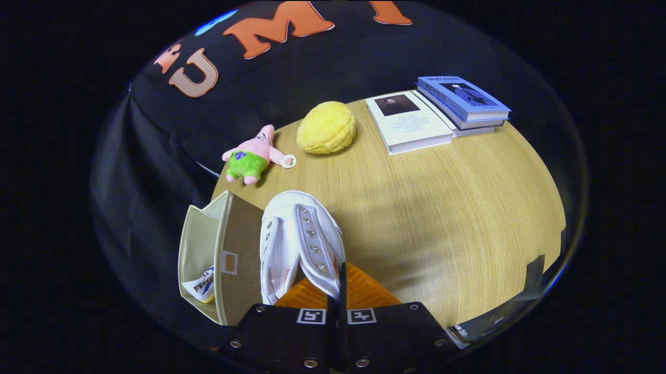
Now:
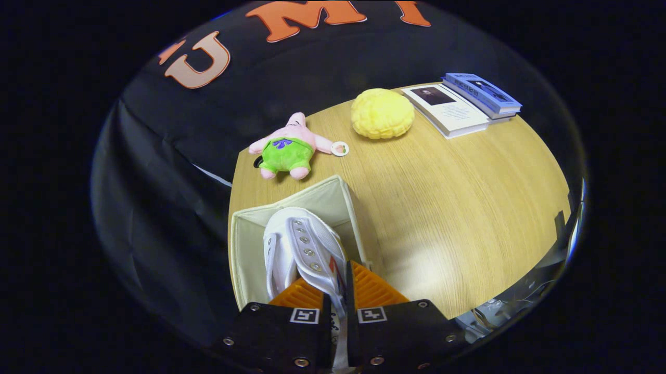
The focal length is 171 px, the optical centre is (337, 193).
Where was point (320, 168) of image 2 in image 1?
[271, 176]
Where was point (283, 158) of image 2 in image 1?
[239, 167]
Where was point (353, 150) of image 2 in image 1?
[298, 163]
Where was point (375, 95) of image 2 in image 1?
[317, 110]
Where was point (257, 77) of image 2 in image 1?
[239, 92]
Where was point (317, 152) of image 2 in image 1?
[272, 163]
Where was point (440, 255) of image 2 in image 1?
hidden
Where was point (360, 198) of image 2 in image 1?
hidden
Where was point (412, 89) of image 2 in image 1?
[378, 98]
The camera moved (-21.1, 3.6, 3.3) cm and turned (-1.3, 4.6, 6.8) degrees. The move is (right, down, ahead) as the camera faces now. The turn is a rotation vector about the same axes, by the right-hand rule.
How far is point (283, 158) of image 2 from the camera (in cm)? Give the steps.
Match in image 1: (239, 167)
Lens distortion: too large to triangulate
Estimated depth: about 39.0 cm
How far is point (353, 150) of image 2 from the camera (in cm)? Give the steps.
Match in image 1: (298, 163)
Lens distortion: too large to triangulate
Estimated depth: about 44.9 cm
